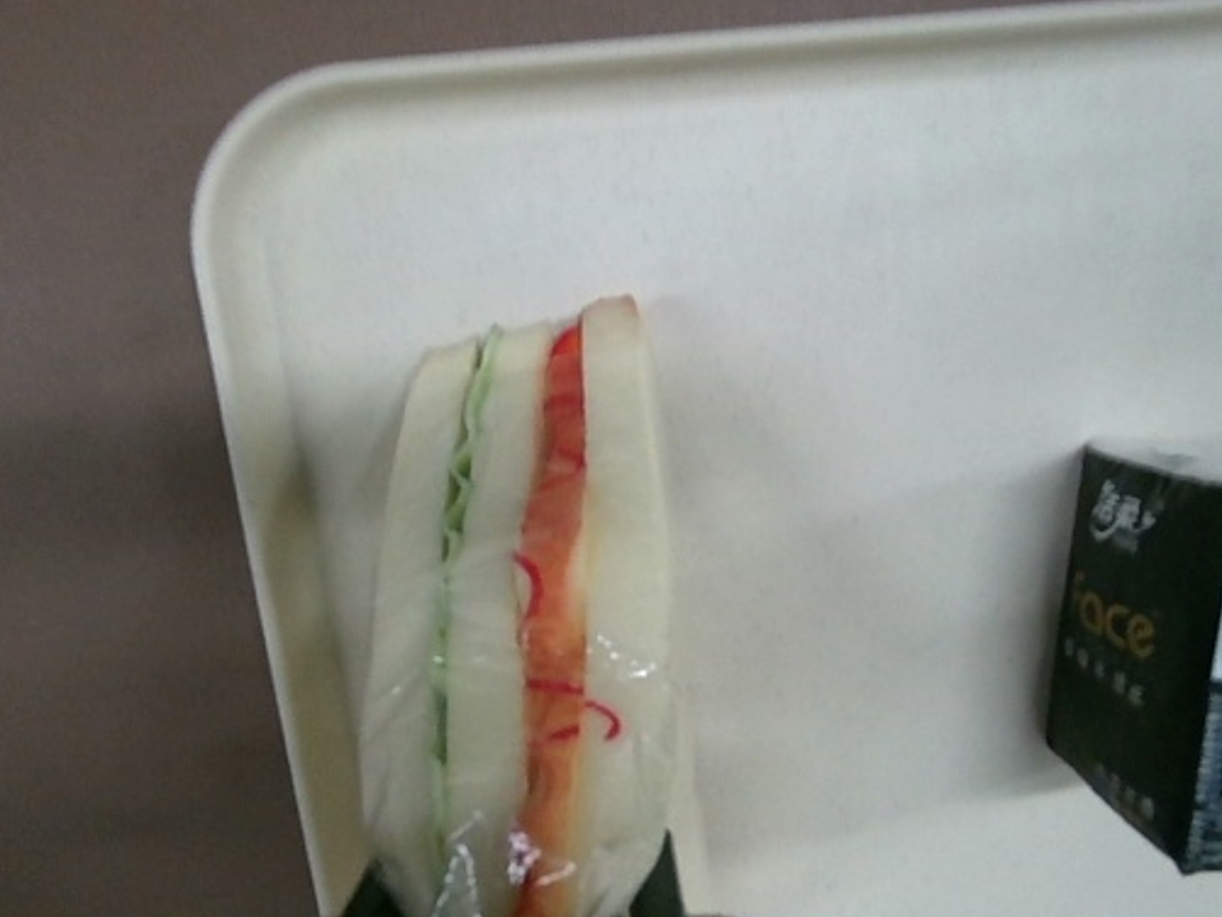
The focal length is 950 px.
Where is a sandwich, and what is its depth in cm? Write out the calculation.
Position in the image: (518, 679)
Endpoints: (367, 682), (671, 682)
Span in the image = 671 − 367 = 304 px
Physical span ≈ 4.6 cm
Depth = focal length × physical span ÷ span in the image = 950 × 4.6 ÷ 304 = 14.4 cm
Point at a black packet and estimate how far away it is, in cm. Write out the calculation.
Position in the image: (1203, 649)
Endpoints: (1161, 853), (1220, 477)
Span in the image = √((1220 − 1161)² + (853 − 477)²) = 381 px
Physical span ≈ 7.4 cm
Depth = focal length × physical span ÷ span in the image = 950 × 7.4 ÷ 381 = 18.5 cm
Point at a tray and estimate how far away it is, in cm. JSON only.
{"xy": [915, 262], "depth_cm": 20.6}
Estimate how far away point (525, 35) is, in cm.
19.2
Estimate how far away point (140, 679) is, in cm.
20.8
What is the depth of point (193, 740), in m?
0.21
